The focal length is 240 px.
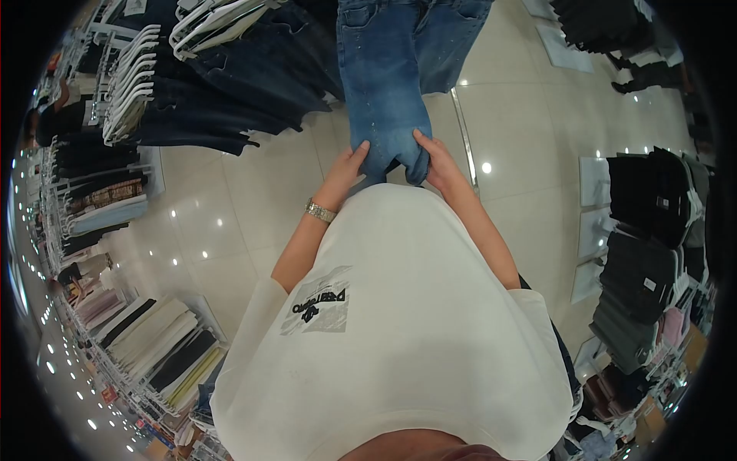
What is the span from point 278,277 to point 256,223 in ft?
4.53

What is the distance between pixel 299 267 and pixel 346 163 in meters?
0.22

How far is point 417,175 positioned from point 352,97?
0.27 meters

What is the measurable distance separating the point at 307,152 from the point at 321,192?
1168 millimetres

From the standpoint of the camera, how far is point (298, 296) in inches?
10.90

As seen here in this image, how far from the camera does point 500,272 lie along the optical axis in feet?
1.26

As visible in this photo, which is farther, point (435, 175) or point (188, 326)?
point (188, 326)

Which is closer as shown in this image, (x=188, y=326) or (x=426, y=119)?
(x=426, y=119)

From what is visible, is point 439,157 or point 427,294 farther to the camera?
point 439,157

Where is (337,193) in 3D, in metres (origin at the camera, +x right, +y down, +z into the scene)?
(-0.057, -0.064, 0.444)

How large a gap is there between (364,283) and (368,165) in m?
0.30

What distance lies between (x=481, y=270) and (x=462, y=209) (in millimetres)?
187

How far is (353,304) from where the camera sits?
0.23m

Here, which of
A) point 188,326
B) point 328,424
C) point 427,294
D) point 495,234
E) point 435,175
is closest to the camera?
point 328,424

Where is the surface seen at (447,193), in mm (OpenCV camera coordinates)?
(165, -68, 460)

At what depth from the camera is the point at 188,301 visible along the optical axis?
175.1 cm

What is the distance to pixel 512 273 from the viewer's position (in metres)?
0.39

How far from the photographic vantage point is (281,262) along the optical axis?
428mm

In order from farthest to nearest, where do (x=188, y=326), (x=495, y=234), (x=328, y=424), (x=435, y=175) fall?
(x=188, y=326) > (x=435, y=175) > (x=495, y=234) > (x=328, y=424)

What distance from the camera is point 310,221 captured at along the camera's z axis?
439mm

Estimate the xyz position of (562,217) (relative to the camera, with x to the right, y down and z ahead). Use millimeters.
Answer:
(1665, -78, 1490)

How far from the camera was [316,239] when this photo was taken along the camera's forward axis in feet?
1.43

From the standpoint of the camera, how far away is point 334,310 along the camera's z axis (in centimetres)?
22.5
